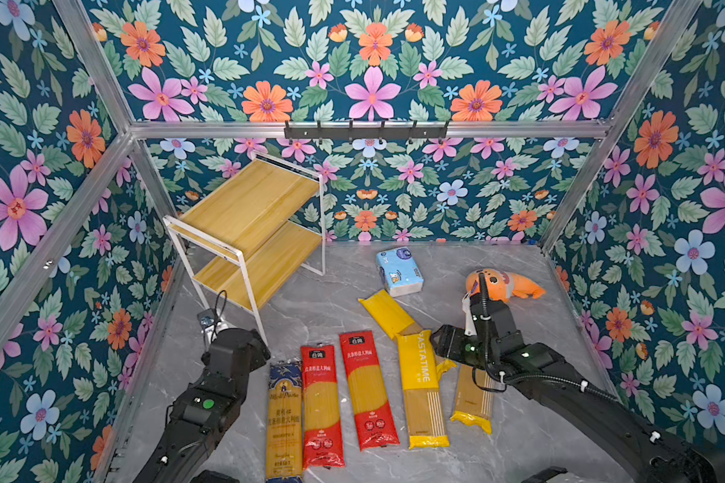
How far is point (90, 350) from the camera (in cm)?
85.0
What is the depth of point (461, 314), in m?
1.057
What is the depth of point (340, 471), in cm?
81.1
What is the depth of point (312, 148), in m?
1.012
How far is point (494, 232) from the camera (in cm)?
123.7
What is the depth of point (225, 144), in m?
1.000
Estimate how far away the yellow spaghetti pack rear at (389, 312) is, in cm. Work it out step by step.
Opposite edges: (372, 292), (406, 333)
Actual span ≈ 15.2 cm
Span in the image = √((406 − 372)² + (333 − 292)²) = 53 px
Focal length ≈ 380 px
Distance = focal length × actual span / span in the image = 380 × 15.2 / 53 = 109.0 cm
